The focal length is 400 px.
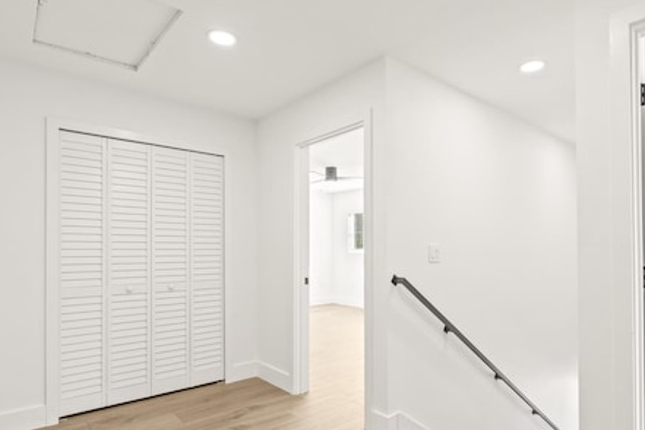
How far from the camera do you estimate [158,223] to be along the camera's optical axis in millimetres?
3439

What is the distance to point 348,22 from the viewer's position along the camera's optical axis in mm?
2317

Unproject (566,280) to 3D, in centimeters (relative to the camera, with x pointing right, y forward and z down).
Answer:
(280, 431, 75)

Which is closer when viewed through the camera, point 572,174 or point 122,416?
point 122,416

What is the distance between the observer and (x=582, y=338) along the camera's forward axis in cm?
153

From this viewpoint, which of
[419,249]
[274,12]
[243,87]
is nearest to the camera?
[274,12]

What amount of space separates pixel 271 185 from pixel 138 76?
129cm

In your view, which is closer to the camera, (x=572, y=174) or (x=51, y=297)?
(x=51, y=297)

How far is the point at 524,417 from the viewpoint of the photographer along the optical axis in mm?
3259

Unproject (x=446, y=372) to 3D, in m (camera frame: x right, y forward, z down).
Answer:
(0.90, 2.72, 1.14)

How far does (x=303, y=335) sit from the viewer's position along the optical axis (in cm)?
333

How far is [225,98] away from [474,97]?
207 centimetres

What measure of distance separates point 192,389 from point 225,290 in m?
0.89

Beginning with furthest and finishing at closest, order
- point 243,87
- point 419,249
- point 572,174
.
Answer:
point 572,174 > point 243,87 > point 419,249

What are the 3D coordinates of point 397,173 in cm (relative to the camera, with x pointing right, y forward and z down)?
(50, 262, -26)

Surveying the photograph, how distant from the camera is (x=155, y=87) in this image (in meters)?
3.29

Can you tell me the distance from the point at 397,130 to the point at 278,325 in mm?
1967

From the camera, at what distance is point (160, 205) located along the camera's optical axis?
11.4 feet

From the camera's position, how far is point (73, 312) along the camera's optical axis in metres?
3.01

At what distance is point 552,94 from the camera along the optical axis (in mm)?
3288

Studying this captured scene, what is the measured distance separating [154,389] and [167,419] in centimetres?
53

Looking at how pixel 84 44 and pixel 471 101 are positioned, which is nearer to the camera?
pixel 84 44

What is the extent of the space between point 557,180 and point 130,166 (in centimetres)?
432
